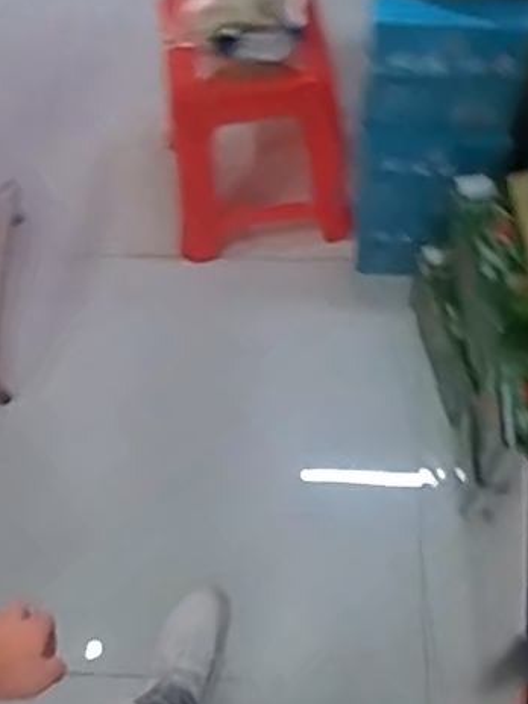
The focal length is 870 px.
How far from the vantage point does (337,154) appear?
1596 millimetres

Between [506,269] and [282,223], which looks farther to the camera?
[282,223]

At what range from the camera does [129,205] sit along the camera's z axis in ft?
5.708

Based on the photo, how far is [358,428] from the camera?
5.701ft

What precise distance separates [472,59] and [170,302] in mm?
799

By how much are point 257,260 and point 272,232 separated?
0.062 metres

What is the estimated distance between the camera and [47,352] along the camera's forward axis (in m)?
1.735

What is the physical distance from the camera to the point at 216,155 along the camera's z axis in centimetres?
165.4

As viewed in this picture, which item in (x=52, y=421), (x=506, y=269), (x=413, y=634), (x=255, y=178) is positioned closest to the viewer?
(x=506, y=269)

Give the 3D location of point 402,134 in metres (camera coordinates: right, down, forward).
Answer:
(0.218, -0.342, 1.362)

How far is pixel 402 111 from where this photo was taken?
132.4cm

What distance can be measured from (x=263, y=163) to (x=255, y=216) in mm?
254

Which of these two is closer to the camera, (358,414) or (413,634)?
(413,634)

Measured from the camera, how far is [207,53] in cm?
135.4

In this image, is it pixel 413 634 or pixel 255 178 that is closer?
pixel 413 634

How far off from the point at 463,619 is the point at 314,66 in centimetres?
95.1

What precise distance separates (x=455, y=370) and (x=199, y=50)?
0.676 m

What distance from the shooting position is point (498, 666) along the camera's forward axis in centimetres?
123.7

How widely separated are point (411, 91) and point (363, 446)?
0.720 m

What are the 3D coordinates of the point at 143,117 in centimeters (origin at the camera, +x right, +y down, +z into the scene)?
(-23.7, -46.2, 172.4)

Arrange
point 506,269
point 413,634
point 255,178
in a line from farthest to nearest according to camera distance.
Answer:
point 255,178 > point 413,634 > point 506,269

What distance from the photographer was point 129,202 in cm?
173.9

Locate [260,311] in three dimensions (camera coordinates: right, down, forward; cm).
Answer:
(-0.7, -8.2, 176.6)
